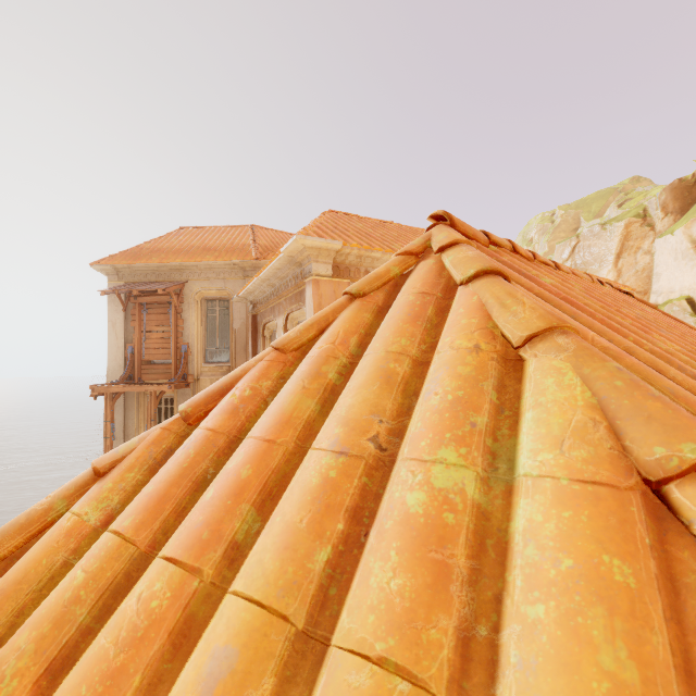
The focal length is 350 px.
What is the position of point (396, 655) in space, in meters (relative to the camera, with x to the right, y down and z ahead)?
(0.07, 0.45, 0.51)

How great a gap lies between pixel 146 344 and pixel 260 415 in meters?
14.5

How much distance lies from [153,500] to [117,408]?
15092mm

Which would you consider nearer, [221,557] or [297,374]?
[221,557]

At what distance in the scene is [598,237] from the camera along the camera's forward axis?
61.9 feet

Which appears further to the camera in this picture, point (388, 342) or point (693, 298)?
point (693, 298)

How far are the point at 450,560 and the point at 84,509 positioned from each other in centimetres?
110

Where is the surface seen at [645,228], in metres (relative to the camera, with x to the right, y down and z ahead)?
(14.34, -5.74, 16.78)

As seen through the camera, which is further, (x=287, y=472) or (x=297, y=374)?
(x=297, y=374)

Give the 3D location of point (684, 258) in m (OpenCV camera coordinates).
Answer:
(14.22, -3.79, 14.70)

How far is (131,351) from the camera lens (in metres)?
13.4

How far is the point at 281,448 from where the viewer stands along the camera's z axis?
991 mm

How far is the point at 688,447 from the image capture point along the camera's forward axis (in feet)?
1.92

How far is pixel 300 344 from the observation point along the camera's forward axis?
4.75 feet

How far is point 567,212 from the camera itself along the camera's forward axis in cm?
3659

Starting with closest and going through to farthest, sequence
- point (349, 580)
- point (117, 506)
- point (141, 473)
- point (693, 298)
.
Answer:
point (349, 580) → point (117, 506) → point (141, 473) → point (693, 298)

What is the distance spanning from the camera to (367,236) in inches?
305

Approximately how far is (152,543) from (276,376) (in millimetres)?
632

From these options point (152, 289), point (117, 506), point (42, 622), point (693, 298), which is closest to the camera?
point (42, 622)

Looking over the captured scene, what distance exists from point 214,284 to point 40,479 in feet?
307

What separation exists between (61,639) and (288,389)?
778 mm

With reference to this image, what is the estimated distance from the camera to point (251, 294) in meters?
10.5

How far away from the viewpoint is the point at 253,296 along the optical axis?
1045 cm
